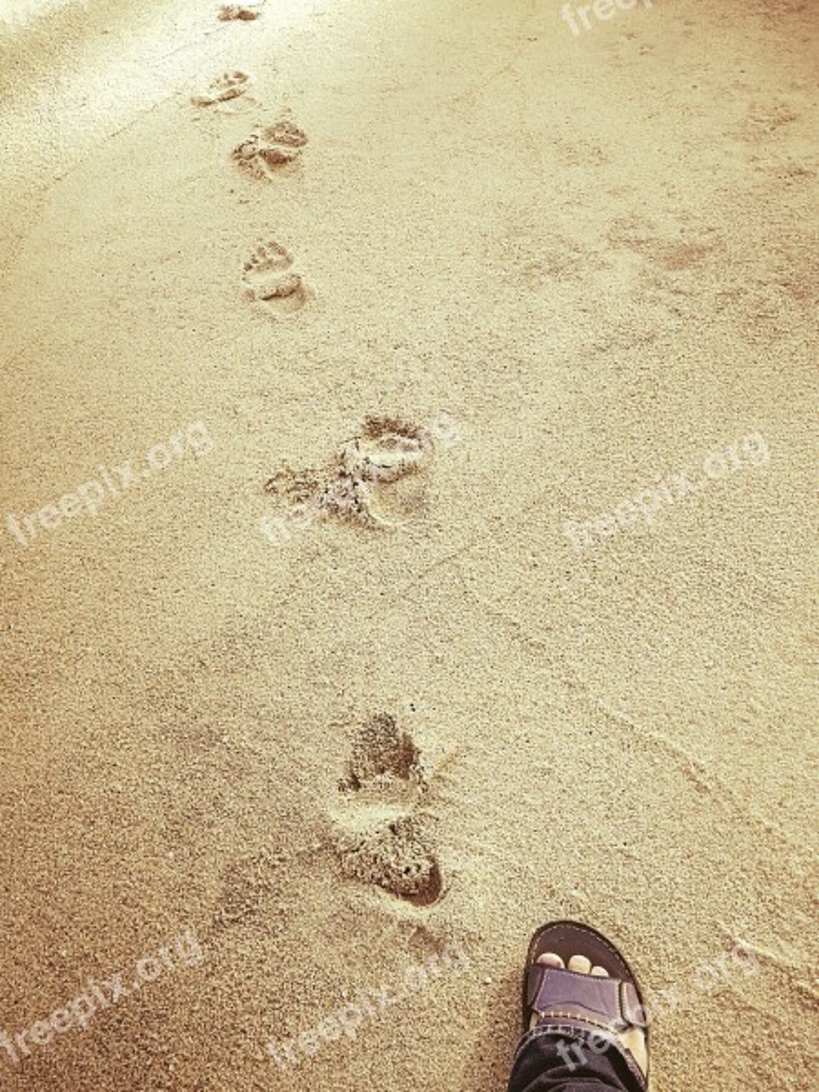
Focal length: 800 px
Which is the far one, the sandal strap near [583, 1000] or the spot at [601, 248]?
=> spot at [601, 248]
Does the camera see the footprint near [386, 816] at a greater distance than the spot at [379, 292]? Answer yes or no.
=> no
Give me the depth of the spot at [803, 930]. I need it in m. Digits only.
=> 0.681
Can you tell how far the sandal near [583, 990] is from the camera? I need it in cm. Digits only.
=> 69.6
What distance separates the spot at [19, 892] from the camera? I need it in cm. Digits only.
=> 75.8
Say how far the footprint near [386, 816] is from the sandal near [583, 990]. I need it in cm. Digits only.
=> 22.6
